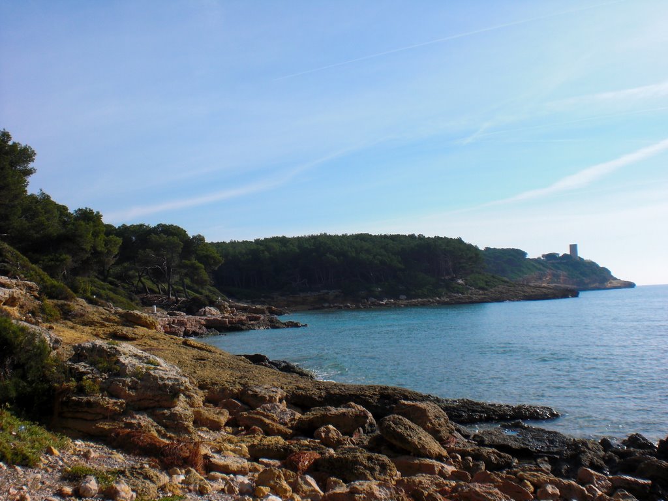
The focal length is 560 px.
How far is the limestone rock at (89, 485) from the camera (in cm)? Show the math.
Edges: (88, 476), (88, 498)
Actual span ≈ 26.5 cm
Span in the image = 498 − 476 = 22 px
Distance = focal length × actual span ÷ span in the image = 560 × 26.5 ÷ 22 = 674.5 cm
